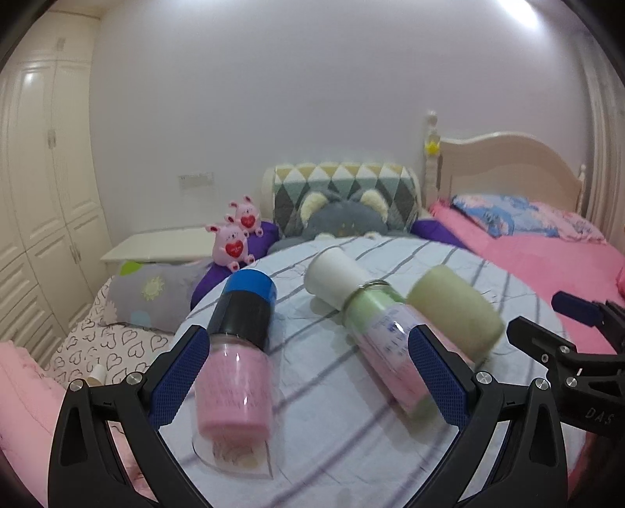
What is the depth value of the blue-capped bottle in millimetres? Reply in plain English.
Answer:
It's 180 mm away.
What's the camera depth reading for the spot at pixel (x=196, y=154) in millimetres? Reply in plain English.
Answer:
1160 mm or so.
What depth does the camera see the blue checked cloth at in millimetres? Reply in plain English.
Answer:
I don't see the blue checked cloth anywhere in the frame.
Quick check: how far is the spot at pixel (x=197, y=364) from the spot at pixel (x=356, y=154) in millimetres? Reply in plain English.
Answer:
It comes to 1220 mm.
